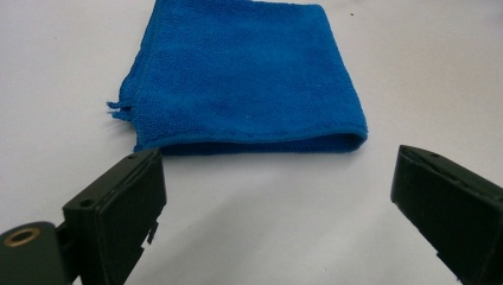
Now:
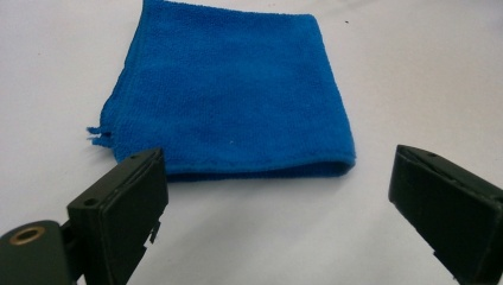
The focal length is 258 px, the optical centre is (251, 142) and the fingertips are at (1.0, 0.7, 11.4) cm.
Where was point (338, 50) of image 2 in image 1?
[345, 39]
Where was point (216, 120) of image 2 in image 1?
[232, 96]
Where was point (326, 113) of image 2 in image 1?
[338, 92]
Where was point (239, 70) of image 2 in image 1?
[251, 53]
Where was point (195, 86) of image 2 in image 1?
[210, 66]
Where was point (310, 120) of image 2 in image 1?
[322, 98]
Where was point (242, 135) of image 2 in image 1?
[258, 111]
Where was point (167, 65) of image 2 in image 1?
[183, 48]
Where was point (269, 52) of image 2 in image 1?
[280, 38]
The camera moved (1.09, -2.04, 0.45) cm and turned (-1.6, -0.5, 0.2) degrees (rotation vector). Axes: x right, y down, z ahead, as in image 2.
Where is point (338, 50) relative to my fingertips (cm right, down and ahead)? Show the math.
Same point in image 1: (345, 39)
Lens distortion: small
With the camera's turn undone = (345, 39) rotated by (1.6, 0.5, -0.2) degrees = (348, 30)
Parallax in y = 30 − 50 = -20 px
Pixels from centre = 30 − 142 = -112 px
Depth = (focal length × move down − pixels from centre × move ahead) / parallax = (258 × (-2.04) − (-112) × 0.45) / (-20) = (-526.32 − (-50.4)) / (-20) = -475.92 / (-20) = 23.8 cm
Right of the camera = (x − centre x) × depth / focal length = (338 − 251) × 23.8 / 258 = 8.0 cm
Down from the camera = (y − centre y) × depth / focal length = (50 − 142) × 23.8 / 258 = -8.5 cm
From the fingertips = (right, down, depth) − fingertips = (8.0, -8.5, 23.8) − (1.0, 0.7, 11.4) = (7.0, -9.2, 12.4) cm
Between the fingers? no
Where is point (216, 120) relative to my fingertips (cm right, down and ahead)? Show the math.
Same point in image 1: (232, 96)
Lens distortion: small
With the camera's turn undone = (232, 96) rotated by (1.6, 0.5, -0.2) degrees = (234, 89)
Parallax in y = 89 − 120 = -31 px
Pixels from centre = 89 − 142 = -53 px
Depth = (focal length × move down − pixels from centre × move ahead) / parallax = (258 × (-2.04) − (-53) × 0.45) / (-31) = (-526.32 − (-23.85)) / (-31) = -502.47 / (-31) = 16.2 cm
Right of the camera = (x − centre x) × depth / focal length = (216 − 251) × 16.2 / 258 = -2.2 cm
Down from the camera = (y − centre y) × depth / focal length = (120 − 142) × 16.2 / 258 = -1.4 cm
From the fingertips = (right, down, depth) − fingertips = (-2.2, -1.4, 16.2) − (1.0, 0.7, 11.4) = (-3.2, -2.1, 4.8) cm
Between the fingers? no
